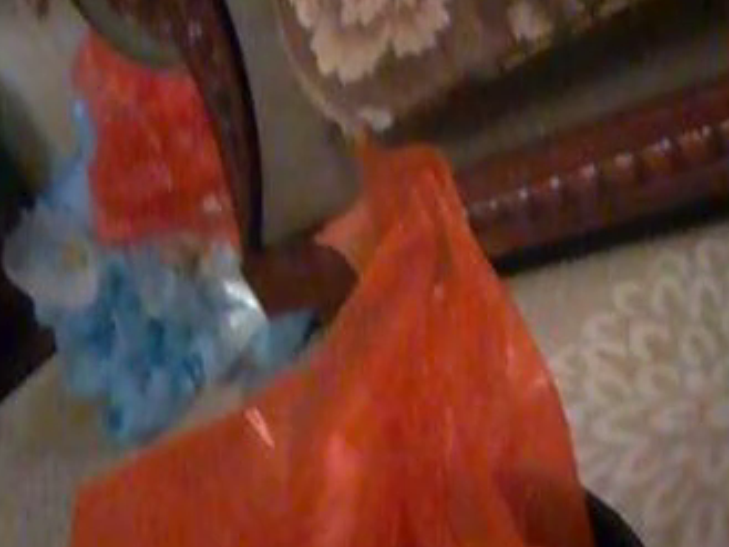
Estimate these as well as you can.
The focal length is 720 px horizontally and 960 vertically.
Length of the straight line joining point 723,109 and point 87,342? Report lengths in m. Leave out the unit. 1.08
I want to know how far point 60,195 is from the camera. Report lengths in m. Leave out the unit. 1.45
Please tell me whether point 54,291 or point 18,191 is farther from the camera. point 18,191
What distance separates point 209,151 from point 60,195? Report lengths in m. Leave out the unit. 0.45
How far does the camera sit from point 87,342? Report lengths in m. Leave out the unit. 1.33
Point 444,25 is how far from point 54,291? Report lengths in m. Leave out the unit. 0.90
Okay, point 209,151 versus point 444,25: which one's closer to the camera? point 444,25
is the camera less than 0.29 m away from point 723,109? no
